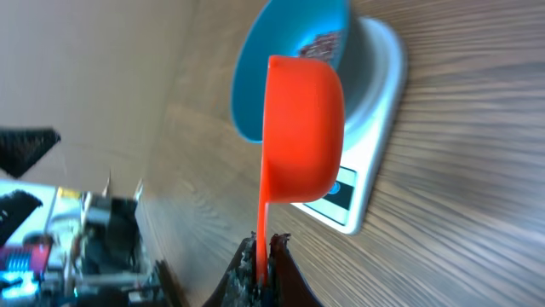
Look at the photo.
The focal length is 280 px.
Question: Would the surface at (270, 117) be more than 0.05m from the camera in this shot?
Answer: Yes.

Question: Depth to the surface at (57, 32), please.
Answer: 78.6cm.

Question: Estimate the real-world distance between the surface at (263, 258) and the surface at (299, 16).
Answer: 29.5cm.

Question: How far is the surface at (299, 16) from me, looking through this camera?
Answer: 30.7cm.

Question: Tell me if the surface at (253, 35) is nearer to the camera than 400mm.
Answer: Yes.

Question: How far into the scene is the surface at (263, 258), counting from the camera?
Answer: 7.6cm.

